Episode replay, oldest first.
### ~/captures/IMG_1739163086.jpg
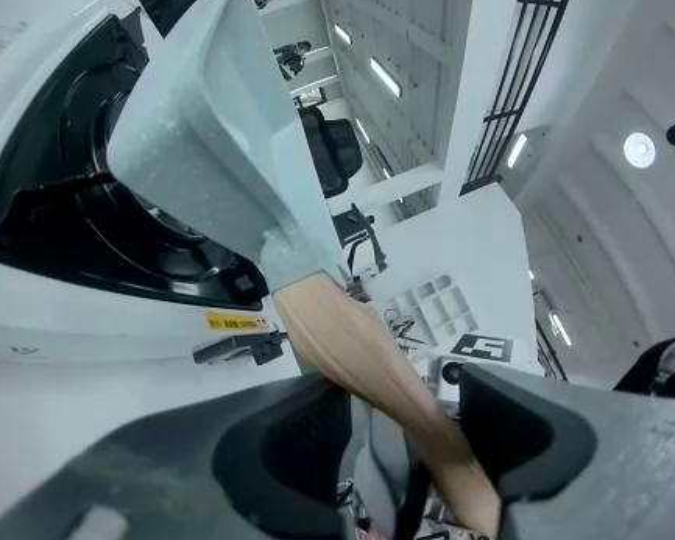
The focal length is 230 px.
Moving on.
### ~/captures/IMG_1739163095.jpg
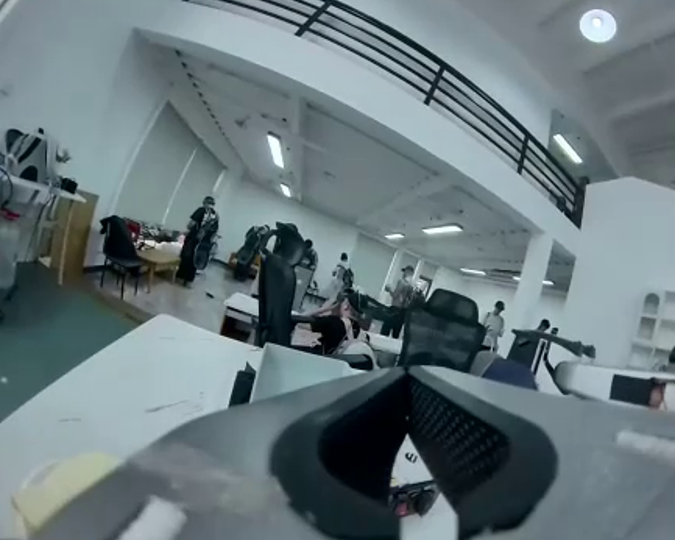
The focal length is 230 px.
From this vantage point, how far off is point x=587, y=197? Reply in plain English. Its depth is about 2.22 metres.
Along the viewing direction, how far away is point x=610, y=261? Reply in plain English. 1.74 metres, roughly.
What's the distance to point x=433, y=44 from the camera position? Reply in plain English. 1.89 metres.
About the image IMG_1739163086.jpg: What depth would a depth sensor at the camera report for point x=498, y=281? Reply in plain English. It's 2.91 metres away.
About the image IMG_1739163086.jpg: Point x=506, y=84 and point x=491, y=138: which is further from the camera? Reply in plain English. Point x=491, y=138 is the more distant one.
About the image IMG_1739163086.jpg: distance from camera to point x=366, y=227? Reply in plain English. It's 2.41 metres away.
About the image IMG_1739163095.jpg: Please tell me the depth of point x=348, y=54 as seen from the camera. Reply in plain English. 1.83 metres from the camera.
